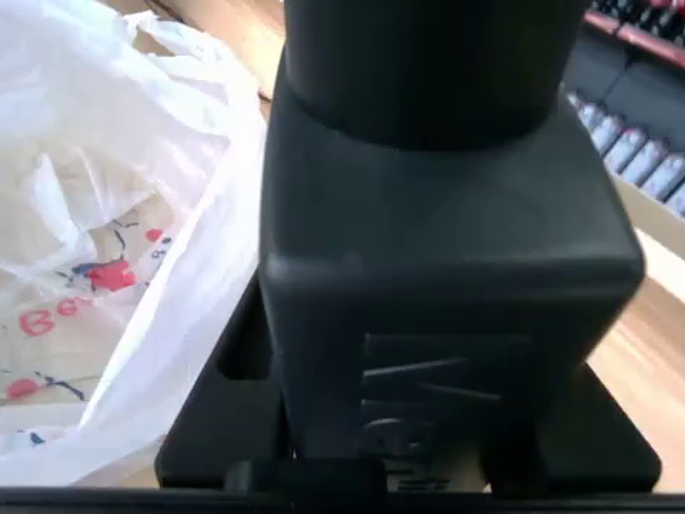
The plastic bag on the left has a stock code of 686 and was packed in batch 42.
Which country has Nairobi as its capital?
Kenya

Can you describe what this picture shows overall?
A large black piece of equipment with a blocky body and a rounded upper part fills the middle of the view, above a light wooden-looking surface. To the left is a crumpled, whitish translucent plastic bag with red and blue markings. Rows of small, similar items can be seen in the upper right.

How far away does the surface at [244, 44] sit from the point where this was shot?
75.9 cm from the camera.

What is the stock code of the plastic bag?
The plastic bag's stock code is 686.

Quick check: how far is the surface at [548, 159] from the shopping bag at pixel [34, 214]?
It's about 32.9 cm.

Tell me if the surface at [199, 159] is nearer to the camera than 16 cm. Return a boolean.
False

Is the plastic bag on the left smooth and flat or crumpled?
It is crumpled.

Find the depth of the surface at [320, 434].
Maybe 7.3 cm.

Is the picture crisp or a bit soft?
It is a bit soft and blurry.

